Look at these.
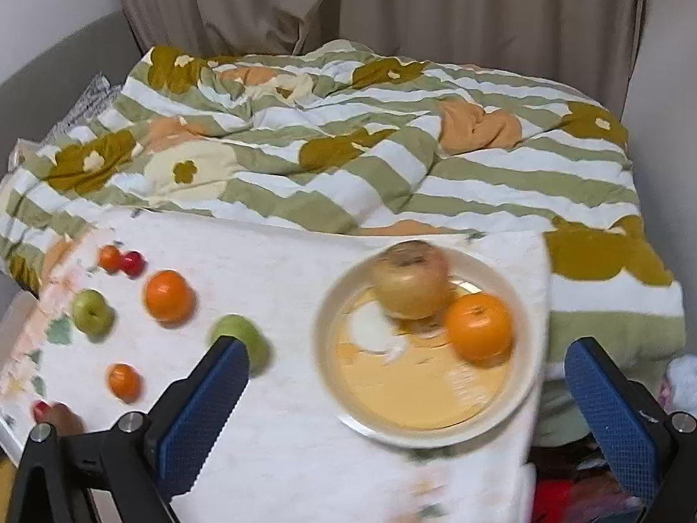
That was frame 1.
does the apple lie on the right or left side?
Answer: left
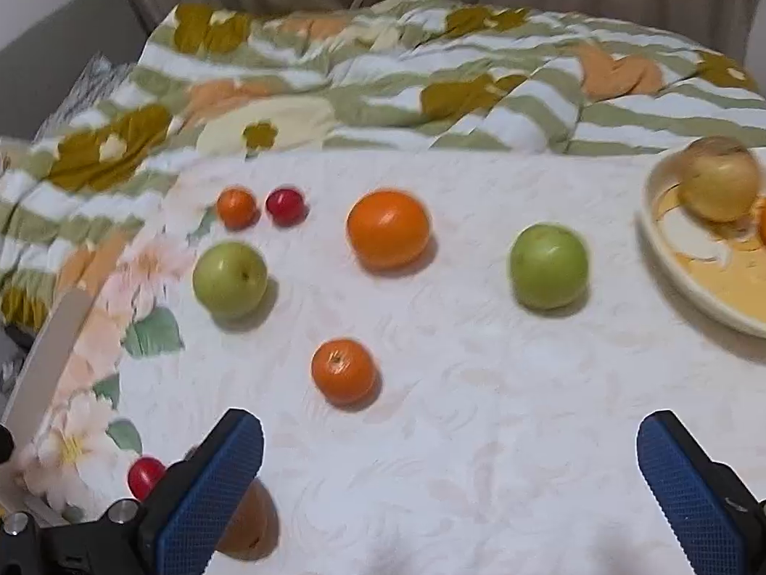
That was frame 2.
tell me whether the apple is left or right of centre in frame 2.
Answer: right
